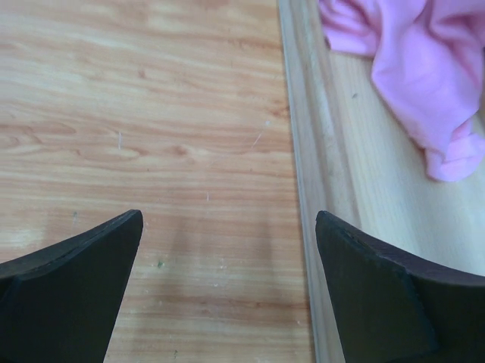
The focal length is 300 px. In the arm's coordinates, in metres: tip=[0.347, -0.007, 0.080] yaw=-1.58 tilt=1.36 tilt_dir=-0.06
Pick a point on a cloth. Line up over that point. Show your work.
Cloth: pixel (425, 44)
Spot straight below the gripper: (210, 250)
Error right in the picture: about 0.217 m
Error up in the picture: about 0.225 m
Picture right, in the arm's axes = (cos(yaw), sin(yaw)) = (cos(-1.58), sin(-1.58)) = (-0.009, -1.000)
Picture up, in the arm's axes = (-sin(yaw), cos(yaw)) = (1.000, -0.009)
Move = error right * picture right + error up * picture up = 0.217 * (-0.009, -1.000) + 0.225 * (1.000, -0.009) = (0.223, -0.219) m
Target = tip + move = (0.347, -0.007) + (0.223, -0.219) = (0.570, -0.226) m
Distance to move = sqrt(0.223^2 + (-0.219)^2) = 0.313 m
Already lined up (within 0.02 m)? 0.313 >= 0.02, so no
